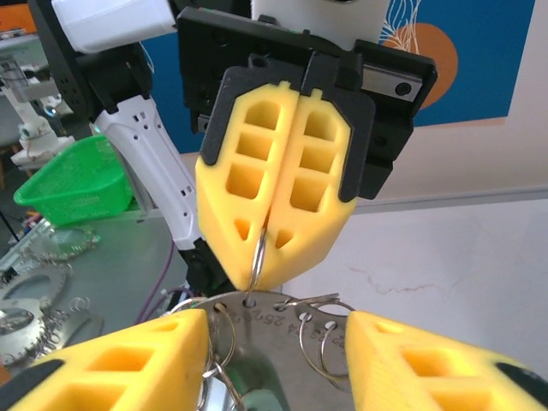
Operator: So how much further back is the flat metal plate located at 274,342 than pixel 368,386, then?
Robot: Approx. 2.7 centimetres.
